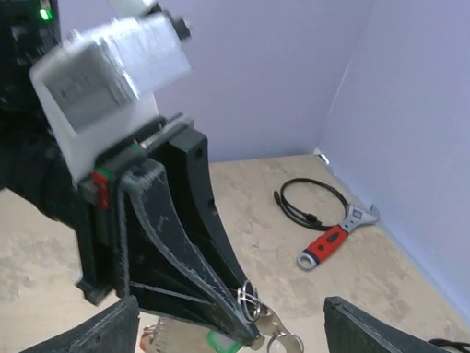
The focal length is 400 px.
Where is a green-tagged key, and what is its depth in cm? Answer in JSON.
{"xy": [222, 344], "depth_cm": 25.6}
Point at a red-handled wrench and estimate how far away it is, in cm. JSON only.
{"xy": [323, 247], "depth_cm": 69.7}
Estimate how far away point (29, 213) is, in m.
0.645
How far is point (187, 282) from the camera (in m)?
0.224
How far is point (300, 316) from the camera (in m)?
0.597
